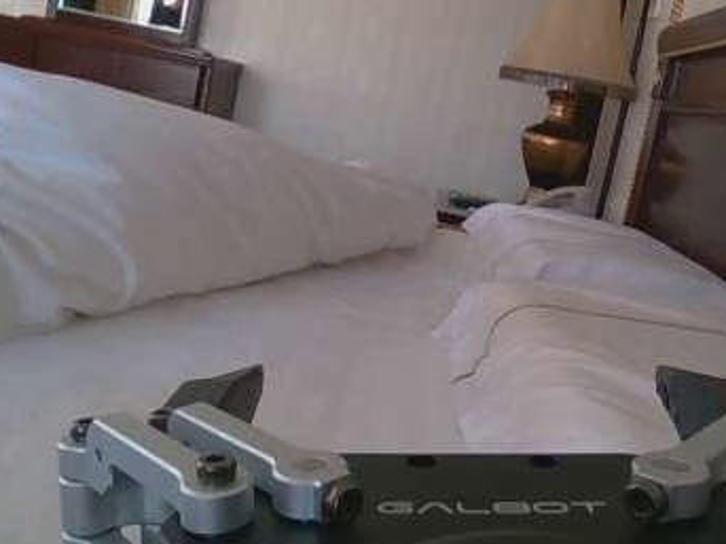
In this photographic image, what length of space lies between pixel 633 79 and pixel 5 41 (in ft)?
8.460

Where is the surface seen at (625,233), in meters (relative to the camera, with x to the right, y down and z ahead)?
(0.557, -0.082, 1.727)

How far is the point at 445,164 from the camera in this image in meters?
3.931

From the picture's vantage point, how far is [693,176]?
68.51 inches

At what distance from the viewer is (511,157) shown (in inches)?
153.35

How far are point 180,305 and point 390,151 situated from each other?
3000mm

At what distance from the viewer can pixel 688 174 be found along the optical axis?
177.6 cm

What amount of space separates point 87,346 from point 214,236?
0.243 meters

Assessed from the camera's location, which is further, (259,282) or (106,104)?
(259,282)

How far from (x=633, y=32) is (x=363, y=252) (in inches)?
67.49

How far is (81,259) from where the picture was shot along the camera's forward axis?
0.863 meters

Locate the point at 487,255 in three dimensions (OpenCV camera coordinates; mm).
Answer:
(251, -36, 1654)

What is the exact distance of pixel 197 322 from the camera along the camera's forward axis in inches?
38.54

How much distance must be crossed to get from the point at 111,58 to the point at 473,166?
1.688 metres

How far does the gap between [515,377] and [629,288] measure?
61.5 centimetres

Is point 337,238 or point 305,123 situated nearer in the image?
point 337,238

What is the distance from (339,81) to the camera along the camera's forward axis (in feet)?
12.800

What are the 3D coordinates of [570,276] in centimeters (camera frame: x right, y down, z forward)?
(32.8, 0.5, 129.9)

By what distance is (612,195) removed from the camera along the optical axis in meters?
2.641

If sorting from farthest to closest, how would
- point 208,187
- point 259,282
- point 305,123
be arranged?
1. point 305,123
2. point 259,282
3. point 208,187

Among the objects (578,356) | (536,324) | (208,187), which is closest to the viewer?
(578,356)

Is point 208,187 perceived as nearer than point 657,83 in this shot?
Yes

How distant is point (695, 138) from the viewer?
1763mm
